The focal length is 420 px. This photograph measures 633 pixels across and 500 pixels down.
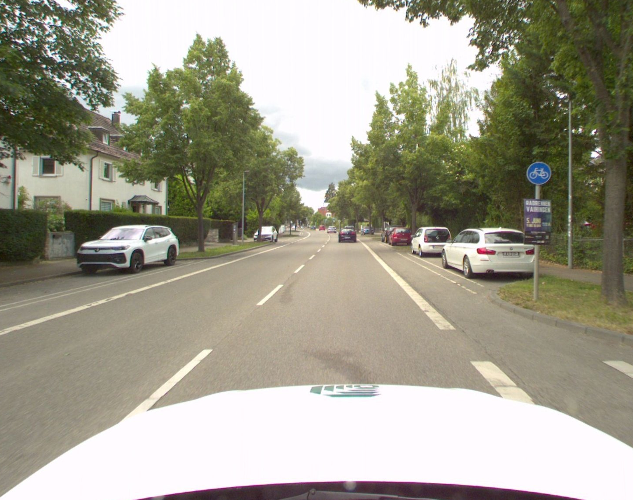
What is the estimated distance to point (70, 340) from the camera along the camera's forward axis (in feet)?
20.1

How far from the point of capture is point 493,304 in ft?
26.1

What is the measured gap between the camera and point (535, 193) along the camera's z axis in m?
16.3

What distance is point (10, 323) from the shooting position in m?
7.38

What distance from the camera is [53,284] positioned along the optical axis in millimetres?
12425

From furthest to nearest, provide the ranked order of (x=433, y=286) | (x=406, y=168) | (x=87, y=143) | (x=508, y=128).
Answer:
(x=406, y=168)
(x=508, y=128)
(x=87, y=143)
(x=433, y=286)

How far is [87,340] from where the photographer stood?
6.12 m

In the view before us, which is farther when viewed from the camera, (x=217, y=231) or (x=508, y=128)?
(x=217, y=231)

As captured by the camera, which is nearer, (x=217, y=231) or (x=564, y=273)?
(x=564, y=273)

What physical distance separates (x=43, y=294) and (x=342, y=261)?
11024 mm

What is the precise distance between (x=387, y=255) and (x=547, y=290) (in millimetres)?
13796

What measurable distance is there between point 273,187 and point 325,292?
87.0 feet

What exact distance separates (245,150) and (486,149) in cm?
1299

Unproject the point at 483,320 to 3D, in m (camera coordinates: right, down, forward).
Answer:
(2.71, 1.11, 6.79)

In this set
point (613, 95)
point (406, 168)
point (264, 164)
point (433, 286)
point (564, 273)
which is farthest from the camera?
point (264, 164)

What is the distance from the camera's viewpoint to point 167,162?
69.8 ft

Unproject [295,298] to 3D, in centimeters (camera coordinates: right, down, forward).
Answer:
(-42, 100, 915)

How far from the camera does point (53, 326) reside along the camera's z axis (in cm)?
705

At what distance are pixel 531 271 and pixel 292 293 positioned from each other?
6.77 m

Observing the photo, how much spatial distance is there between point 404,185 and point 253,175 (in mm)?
15615

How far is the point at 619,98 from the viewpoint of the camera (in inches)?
243

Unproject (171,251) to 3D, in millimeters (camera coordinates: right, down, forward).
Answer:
(-5834, 4, 17572)

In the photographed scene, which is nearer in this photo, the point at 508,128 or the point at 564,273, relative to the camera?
the point at 564,273
